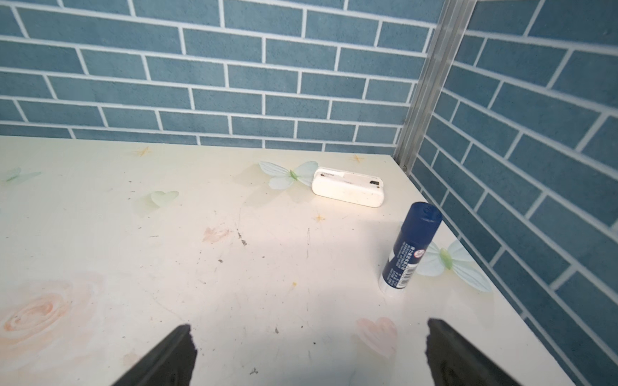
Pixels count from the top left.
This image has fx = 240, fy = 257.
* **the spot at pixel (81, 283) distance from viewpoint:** 0.21 metres
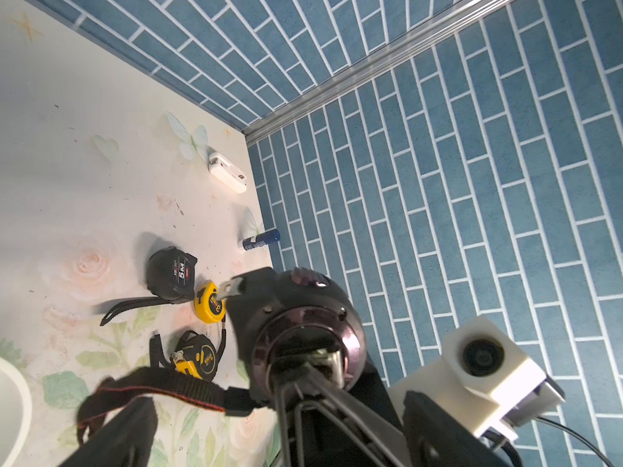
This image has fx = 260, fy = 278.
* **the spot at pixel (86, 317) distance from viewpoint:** 0.26 metres
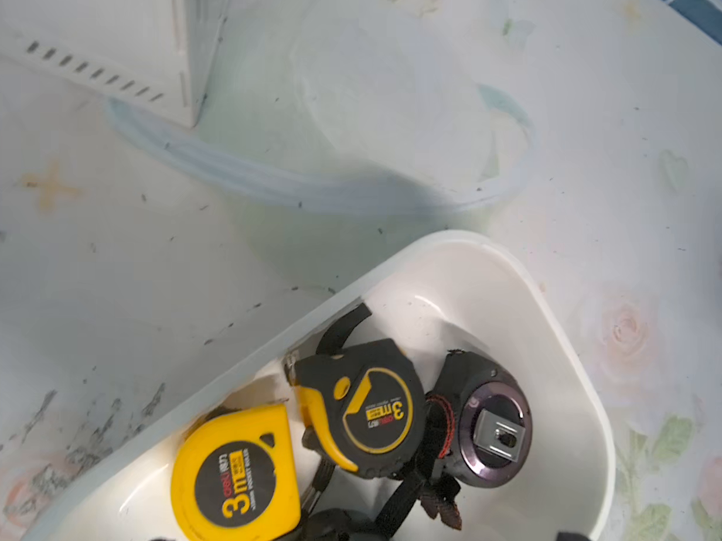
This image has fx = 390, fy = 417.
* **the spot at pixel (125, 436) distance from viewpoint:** 0.18 metres
